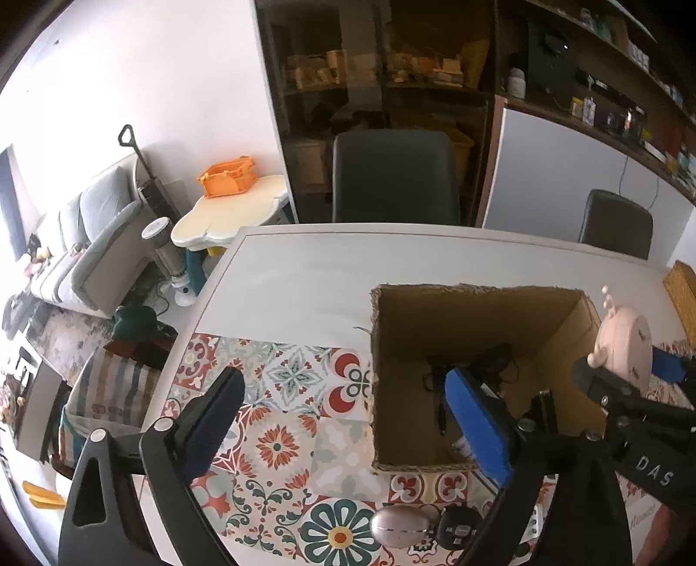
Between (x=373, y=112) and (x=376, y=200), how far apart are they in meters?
0.411

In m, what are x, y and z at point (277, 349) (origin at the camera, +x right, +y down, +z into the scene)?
(-0.097, 0.076, 0.370)

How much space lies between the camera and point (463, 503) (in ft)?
0.686

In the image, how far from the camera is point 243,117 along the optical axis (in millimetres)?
1128

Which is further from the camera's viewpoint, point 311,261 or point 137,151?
point 137,151

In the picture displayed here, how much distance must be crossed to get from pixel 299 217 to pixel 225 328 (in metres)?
0.931

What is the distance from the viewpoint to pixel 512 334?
0.841 feet

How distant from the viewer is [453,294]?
0.217 metres

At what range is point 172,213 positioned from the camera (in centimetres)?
143.7

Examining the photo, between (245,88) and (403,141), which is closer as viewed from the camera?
(403,141)

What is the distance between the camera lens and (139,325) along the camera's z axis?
1.224 feet

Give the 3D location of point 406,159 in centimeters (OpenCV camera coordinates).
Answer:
(18.2, -40.7, 71.0)

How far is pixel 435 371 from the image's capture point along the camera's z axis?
0.307m

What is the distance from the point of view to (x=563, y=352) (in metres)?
0.229

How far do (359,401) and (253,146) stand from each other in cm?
145.2

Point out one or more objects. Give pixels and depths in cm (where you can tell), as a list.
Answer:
- cardboard box (440, 300): 22.3 cm
- small oval pinkish case (400, 525)
- white table (304, 270): 47.1 cm
- patterned tablecloth (278, 443): 28.1 cm
- dark chair (393, 173): 73.6 cm

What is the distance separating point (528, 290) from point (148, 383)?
23.38 inches

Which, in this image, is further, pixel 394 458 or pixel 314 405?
pixel 314 405
